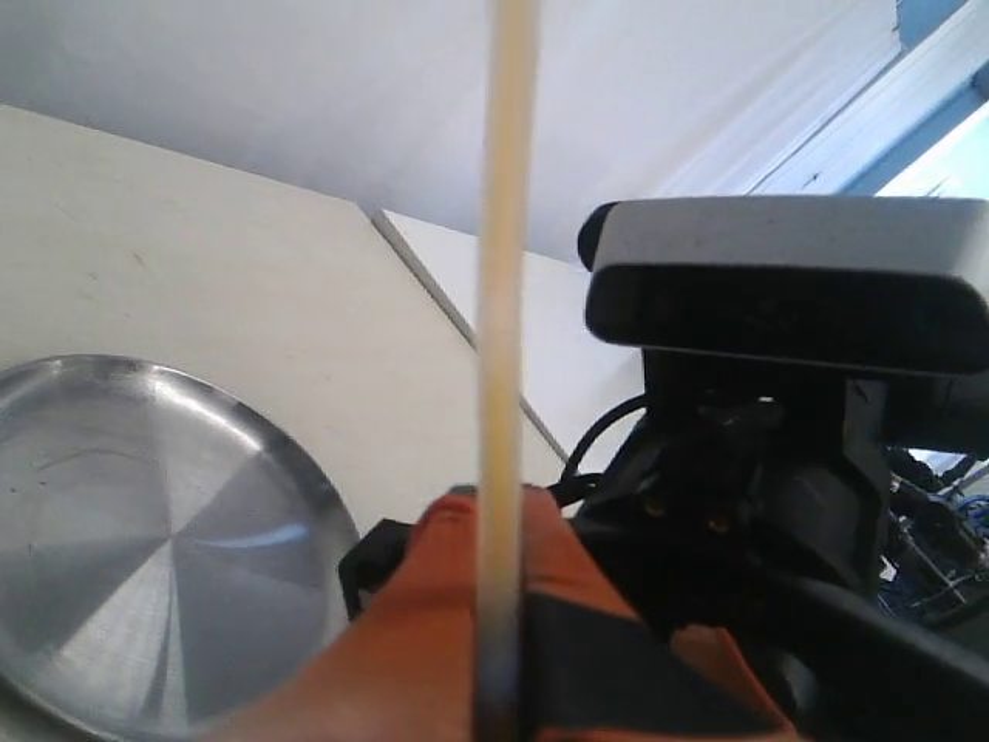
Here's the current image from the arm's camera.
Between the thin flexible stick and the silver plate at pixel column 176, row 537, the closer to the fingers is the thin flexible stick.
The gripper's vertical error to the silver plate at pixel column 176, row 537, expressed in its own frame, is 7.5 inches down.
